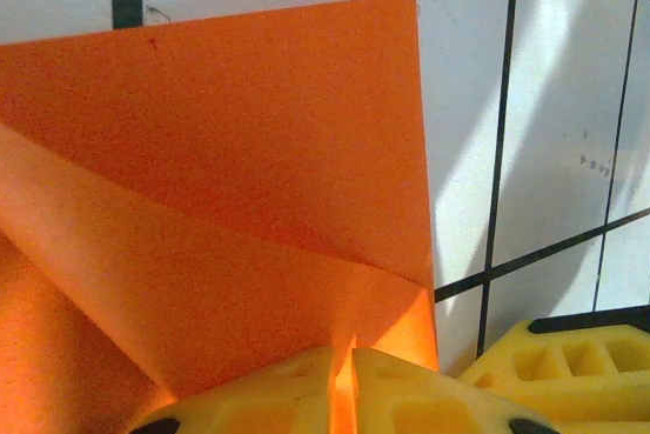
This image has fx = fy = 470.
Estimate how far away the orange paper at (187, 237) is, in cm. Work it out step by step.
Physical size ≈ 5.5 cm
Edges: (174, 24), (197, 391)
Size in the image = sqrt((197 - 174)^2 + (391 - 24)^2) = 368 px
Distance = focal length * physical size / size in the image = 470 * 5.5 / 368 = 7.0 cm
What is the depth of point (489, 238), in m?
0.134
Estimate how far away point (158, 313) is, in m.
0.067
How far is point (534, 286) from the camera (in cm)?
16.1
